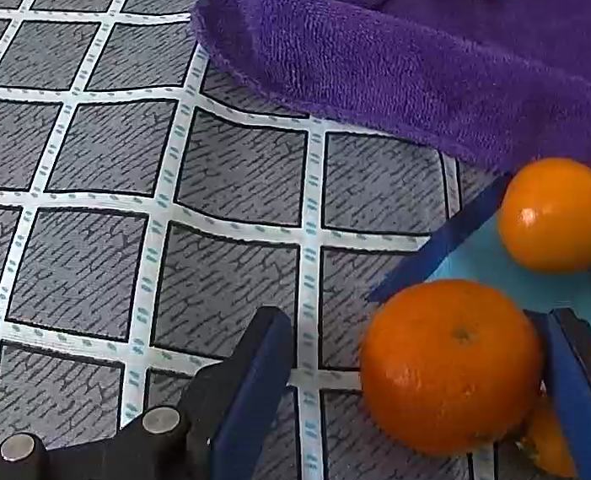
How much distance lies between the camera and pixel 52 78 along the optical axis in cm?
16.0

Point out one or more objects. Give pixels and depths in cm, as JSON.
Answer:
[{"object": "grey cloth", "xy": [4, 192], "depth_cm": 13.9}]

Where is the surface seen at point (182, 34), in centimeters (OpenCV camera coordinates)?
(-4.2, -6.9, 16.8)

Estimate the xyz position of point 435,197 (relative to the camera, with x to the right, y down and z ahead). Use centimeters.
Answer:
(4.1, -1.2, 14.9)

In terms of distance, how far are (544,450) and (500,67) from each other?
0.10 meters

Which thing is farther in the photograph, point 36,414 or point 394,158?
point 394,158

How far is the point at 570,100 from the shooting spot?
0.426ft

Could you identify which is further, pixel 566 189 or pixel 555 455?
pixel 566 189

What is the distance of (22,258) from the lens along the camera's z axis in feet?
0.43

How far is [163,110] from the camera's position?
151 mm

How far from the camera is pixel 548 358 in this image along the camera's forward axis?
10.2 cm

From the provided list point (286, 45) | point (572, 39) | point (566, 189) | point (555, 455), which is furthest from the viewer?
point (572, 39)

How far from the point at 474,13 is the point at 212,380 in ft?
0.58

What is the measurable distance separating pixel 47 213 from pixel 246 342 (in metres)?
0.07

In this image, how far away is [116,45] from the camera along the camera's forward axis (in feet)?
0.55

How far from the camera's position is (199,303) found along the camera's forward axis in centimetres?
12.9

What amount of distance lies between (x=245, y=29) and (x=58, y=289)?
3.71 inches

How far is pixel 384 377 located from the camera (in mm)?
104
